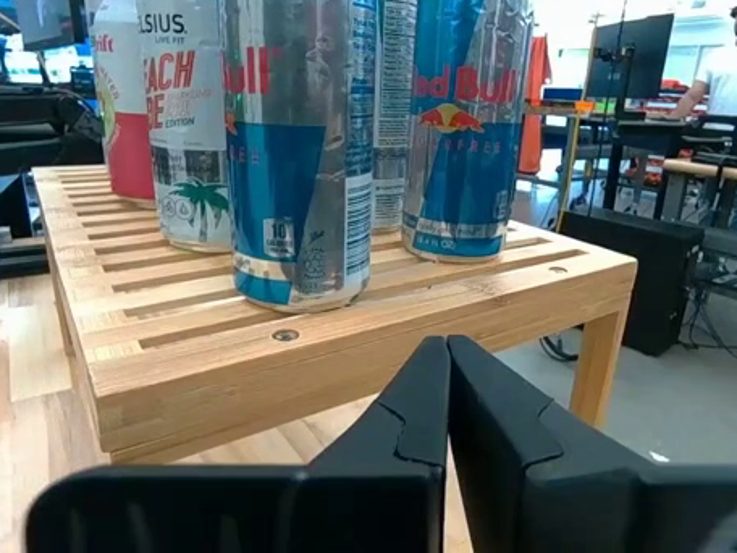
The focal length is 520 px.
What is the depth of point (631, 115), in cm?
312.8
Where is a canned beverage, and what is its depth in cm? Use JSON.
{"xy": [176, 162], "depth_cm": 23.7}
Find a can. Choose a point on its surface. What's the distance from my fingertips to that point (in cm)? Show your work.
Where the fingertips would meet: at (451, 353), depth ≈ 10.9 cm
Can: at (299, 16), depth ≈ 15.8 cm
Ahead = object depth − fingertip depth = 15.8 − 10.9 = 4.9 cm
Right of the fingertips ≈ -4.1 cm
Down from the fingertips ≈ -9.4 cm
Distance = √(ahead² + right² + down²) = √(4.9² + (-4.1)² + (-9.4)²) = 11.4 cm
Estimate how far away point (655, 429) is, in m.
1.876
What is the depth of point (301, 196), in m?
0.176
